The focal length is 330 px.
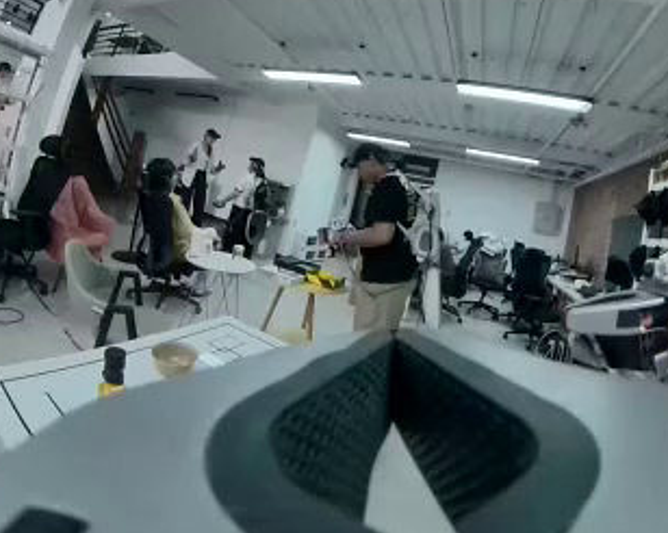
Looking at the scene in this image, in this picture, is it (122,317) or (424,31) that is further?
(424,31)

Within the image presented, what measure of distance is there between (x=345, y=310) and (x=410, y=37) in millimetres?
3062

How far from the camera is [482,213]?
5.088 metres

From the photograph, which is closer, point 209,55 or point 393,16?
point 393,16

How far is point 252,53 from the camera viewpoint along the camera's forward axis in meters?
3.723

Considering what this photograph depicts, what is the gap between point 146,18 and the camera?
2922 mm

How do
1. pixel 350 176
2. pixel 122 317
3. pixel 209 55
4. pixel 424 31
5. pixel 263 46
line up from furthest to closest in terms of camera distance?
pixel 350 176 > pixel 209 55 > pixel 263 46 > pixel 424 31 > pixel 122 317

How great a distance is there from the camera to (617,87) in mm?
2131

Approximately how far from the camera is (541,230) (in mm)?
4835

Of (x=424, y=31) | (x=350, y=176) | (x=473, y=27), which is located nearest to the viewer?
(x=473, y=27)

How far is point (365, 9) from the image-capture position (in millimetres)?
2181

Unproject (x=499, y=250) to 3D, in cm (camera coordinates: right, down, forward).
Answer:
(254.6, -15.7, 471.0)

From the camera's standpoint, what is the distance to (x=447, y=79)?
3.142m

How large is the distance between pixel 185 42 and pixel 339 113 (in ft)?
8.772

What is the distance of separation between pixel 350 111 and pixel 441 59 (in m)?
2.639

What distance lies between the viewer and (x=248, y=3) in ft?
8.109

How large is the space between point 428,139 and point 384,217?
3781 millimetres

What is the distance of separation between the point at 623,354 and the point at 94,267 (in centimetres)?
205.4

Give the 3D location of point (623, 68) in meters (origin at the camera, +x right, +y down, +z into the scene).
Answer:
(2.508, -1.574, 1.789)

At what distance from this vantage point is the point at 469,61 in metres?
2.605

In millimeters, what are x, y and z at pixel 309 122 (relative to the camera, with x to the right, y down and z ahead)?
(-430, -2161, 4659)

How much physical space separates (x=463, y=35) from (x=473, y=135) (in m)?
2.671

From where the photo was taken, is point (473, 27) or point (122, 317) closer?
point (122, 317)
